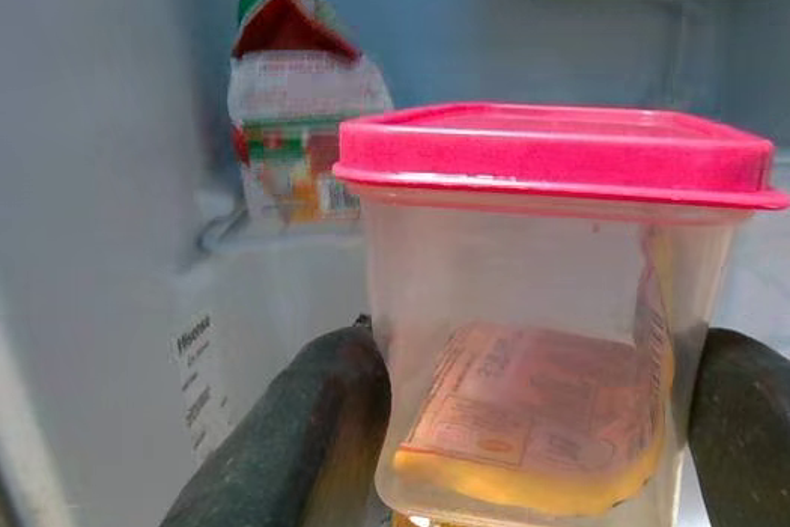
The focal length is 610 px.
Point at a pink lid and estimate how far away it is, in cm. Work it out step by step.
Position in the image: (595, 154)
Edges: (340, 141), (770, 163)
Span in the image = sqrt((770 - 340)^2 + (163 - 141)^2) = 431 px
True span: about 5.5 cm
Distance from the camera = focal length * true span / span in the image = 610 * 5.5 / 431 = 7.8 cm
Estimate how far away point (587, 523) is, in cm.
10.9
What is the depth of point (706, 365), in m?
0.094
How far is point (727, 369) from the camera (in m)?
0.087
